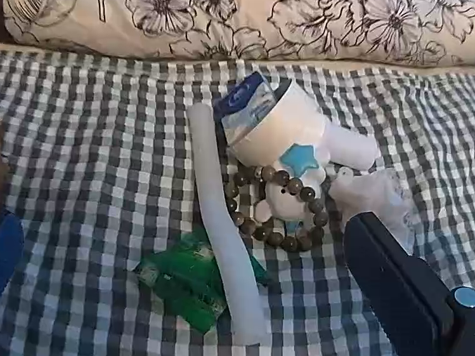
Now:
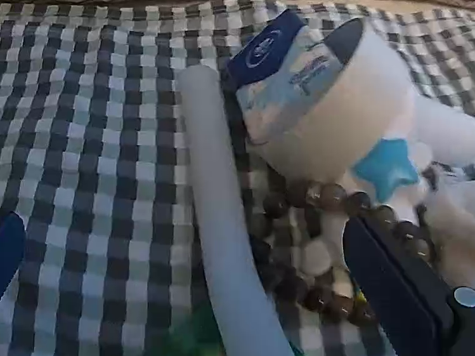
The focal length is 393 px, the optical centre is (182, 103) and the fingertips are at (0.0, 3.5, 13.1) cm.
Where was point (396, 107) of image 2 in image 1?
[305, 128]
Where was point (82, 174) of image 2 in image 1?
[132, 160]
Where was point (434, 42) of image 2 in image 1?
[361, 91]
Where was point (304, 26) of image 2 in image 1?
[263, 82]
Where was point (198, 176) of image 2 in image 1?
[198, 165]
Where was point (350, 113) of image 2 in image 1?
[277, 130]
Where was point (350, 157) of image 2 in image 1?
[277, 152]
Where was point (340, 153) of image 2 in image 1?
[271, 150]
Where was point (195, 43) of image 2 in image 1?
[198, 89]
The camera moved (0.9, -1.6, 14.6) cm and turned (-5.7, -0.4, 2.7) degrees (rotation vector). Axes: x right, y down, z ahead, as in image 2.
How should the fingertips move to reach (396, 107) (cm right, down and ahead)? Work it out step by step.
In image 1: (305, 128)
Lens distortion: too large to triangulate
Depth ~ 13.9 cm
Right of the camera ~ 8.5 cm
Down from the camera ~ 0.1 cm
Offset = (right, down, depth) - fingertips = (8.5, 0.1, 13.9) - (0.0, 3.5, 13.1) = (8.5, -3.4, 0.8) cm
Would the fingertips close on that exact spot? no
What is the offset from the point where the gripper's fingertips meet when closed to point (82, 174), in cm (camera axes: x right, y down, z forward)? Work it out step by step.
In image 1: (132, 160)
Lens distortion: small
Corrected for the turn = (132, 160) rotated by (5.7, 0.4, -2.7) degrees = (137, 123)
Disparity in x = 137 - 82 = 55 px
Pixels from centre = 137 - 182 = -45 px
Depth = (focal length * move right - pixels from centre * move ahead) / disparity = (393 * 0.9 - (-45) * 14.6) / 55 = (353.7 - (-657)) / 55 = 1010.7 / 55 = 18.4 cm
Right of the camera = (x - centre x) * depth / focal length = (82 - 182) * 18.4 / 393 = -4.7 cm
Down from the camera = (y - centre y) * depth / focal length = (174 - 103) * 18.4 / 393 = 3.3 cm
Offset = (right, down, depth) - fingertips = (-4.7, 3.3, 18.4) - (0.0, 3.5, 13.1) = (-4.7, -0.2, 5.3) cm
Would the fingertips close on that exact spot? no
